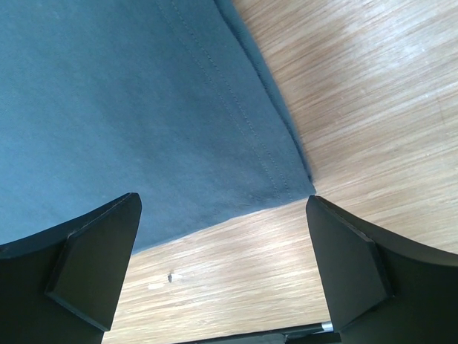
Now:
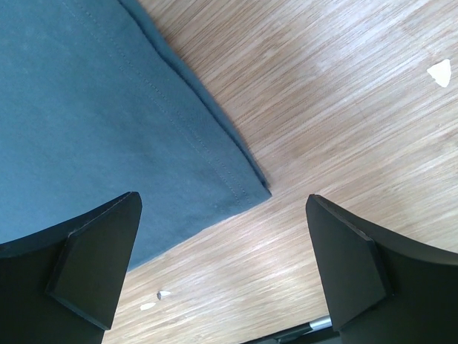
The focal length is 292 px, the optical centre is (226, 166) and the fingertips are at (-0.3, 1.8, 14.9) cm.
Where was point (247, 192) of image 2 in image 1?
[289, 186]
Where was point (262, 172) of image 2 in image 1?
[309, 165]
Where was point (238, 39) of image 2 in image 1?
[317, 6]
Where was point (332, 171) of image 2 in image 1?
[389, 174]
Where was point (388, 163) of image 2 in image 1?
[454, 173]
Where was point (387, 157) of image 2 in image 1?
[455, 167]
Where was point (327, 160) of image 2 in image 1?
[386, 162]
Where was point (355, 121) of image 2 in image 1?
[431, 121]
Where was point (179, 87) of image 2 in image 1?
[236, 56]
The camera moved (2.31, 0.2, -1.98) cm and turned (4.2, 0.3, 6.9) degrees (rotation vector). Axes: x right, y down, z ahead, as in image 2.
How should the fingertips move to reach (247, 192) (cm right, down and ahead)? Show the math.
In image 1: (289, 186)
Lens distortion: small
With the camera's turn undone = (289, 186) rotated by (-4.2, -0.3, -6.9) degrees = (291, 200)
Disparity in x = 291 - 247 = 44 px
Pixels from centre = 291 - 226 = 65 px
Depth = (focal length * move right - pixels from centre * move ahead) / disparity = (292 * 2.31 - 65 * (-1.98)) / 44 = (674.52 - (-128.7)) / 44 = 803.22 / 44 = 18.3 cm
Right of the camera = (x - centre x) * depth / focal length = (247 - 226) * 18.3 / 292 = 1.3 cm
Down from the camera = (y - centre y) * depth / focal length = (192 - 166) * 18.3 / 292 = 1.6 cm
From the fingertips = (right, down, depth) - fingertips = (1.3, 1.6, 18.3) - (-0.3, 1.8, 14.9) = (1.6, -0.2, 3.4) cm
Between the fingers? no
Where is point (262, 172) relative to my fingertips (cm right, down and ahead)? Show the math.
In image 1: (309, 165)
Lens distortion: small
With the camera's turn undone = (309, 165) rotated by (-4.2, -0.3, -6.9) degrees = (308, 176)
Disparity in x = 308 - 262 = 46 px
Pixels from centre = 308 - 226 = 82 px
Depth = (focal length * move right - pixels from centre * move ahead) / disparity = (292 * 2.31 - 82 * (-1.98)) / 46 = (674.52 - (-162.36)) / 46 = 836.88 / 46 = 18.2 cm
Right of the camera = (x - centre x) * depth / focal length = (262 - 226) * 18.2 / 292 = 2.2 cm
Down from the camera = (y - centre y) * depth / focal length = (172 - 166) * 18.2 / 292 = 0.4 cm
From the fingertips = (right, down, depth) - fingertips = (2.2, 0.4, 18.2) - (-0.3, 1.8, 14.9) = (2.5, -1.4, 3.3) cm
Between the fingers? no
